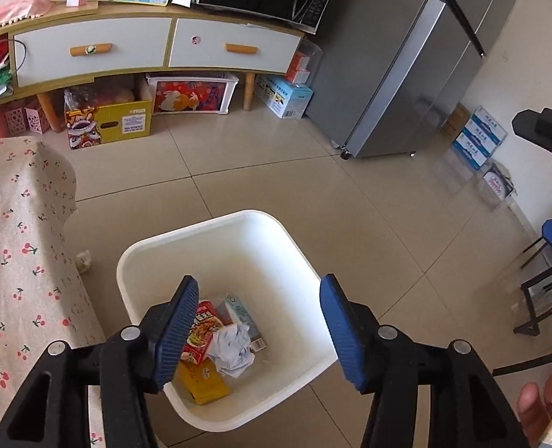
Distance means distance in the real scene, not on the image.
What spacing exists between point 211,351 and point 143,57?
0.78 metres

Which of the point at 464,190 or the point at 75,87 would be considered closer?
the point at 75,87

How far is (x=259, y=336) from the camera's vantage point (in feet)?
1.54

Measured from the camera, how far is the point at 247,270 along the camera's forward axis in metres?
0.44

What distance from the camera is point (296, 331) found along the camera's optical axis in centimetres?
39.4

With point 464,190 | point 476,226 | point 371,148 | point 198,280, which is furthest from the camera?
point 464,190

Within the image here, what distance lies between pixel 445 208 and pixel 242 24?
1253mm

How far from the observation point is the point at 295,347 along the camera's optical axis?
40.4 cm

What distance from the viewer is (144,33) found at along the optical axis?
0.54m

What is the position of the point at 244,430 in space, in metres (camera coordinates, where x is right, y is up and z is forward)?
(-0.051, -0.389, 0.389)

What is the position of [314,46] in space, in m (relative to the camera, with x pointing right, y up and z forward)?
(0.172, 0.739, 0.927)

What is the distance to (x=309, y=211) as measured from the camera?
80.6 cm

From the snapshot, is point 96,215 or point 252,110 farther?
point 252,110

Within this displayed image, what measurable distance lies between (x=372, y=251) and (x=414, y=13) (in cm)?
83.6

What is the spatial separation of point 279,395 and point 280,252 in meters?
0.19

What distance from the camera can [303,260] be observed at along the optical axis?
0.34m

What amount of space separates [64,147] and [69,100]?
0.15m

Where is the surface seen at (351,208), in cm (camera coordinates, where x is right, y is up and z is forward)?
(26.1, 5.1, 88.9)

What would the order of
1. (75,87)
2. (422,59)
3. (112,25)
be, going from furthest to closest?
(422,59)
(75,87)
(112,25)

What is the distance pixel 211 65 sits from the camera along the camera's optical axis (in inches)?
29.71

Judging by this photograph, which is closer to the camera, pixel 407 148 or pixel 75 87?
pixel 75 87

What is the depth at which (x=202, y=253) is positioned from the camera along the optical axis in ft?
1.18

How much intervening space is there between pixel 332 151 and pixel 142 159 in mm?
752
